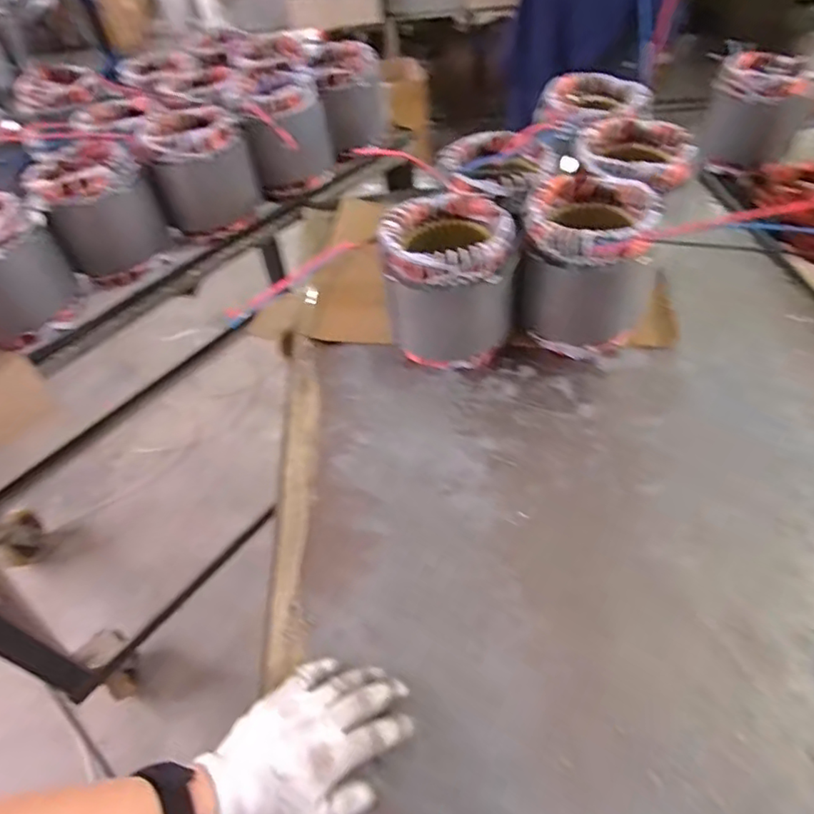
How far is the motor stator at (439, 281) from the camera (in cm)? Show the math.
Endpoints: (447, 192), (447, 369)
Actual size ≈ 21.3 cm
Apparent size = 369 - 192 = 177 px
Focal length ≈ 570 px
Depth = focal length · actual size / apparent size = 570 · 21.3 / 177 = 68.6 cm
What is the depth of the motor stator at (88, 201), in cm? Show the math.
Endpoints: (61, 146), (142, 267)
Actual size ≈ 21.7 cm
Apparent size = √((142 - 61)² + (267 - 146)²) = 146 px
Depth = focal length · actual size / apparent size = 570 · 21.7 / 146 = 84.7 cm
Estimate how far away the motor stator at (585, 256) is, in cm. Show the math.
Endpoints: (582, 171), (582, 359)
Actual size ≈ 22.5 cm
Apparent size = 359 - 171 = 188 px
Depth = focal length · actual size / apparent size = 570 · 22.5 / 188 = 68.2 cm
